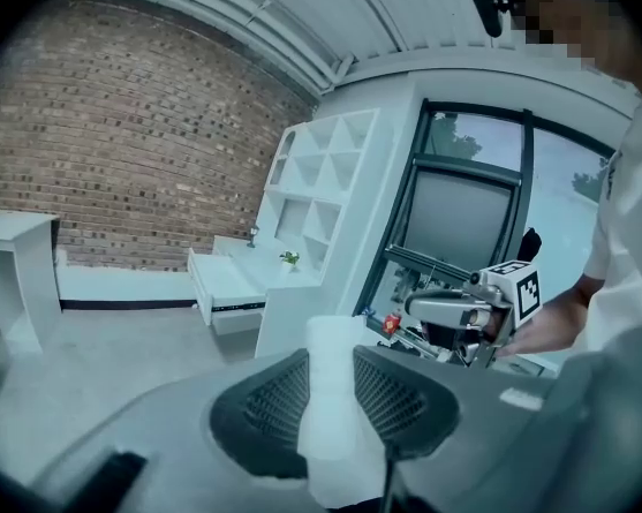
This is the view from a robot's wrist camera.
Quick one: the spot at (x=418, y=193) or the spot at (x=327, y=352), which is farther out from the camera? The spot at (x=418, y=193)
What depth does the camera see the spot at (x=413, y=194) at? Round it. 5 feet
Does the spot at (x=304, y=269) or the spot at (x=281, y=118) sit farther from the camera? The spot at (x=281, y=118)
Let me know whether the spot at (x=412, y=272) is farther from the camera than 9 feet. Nope
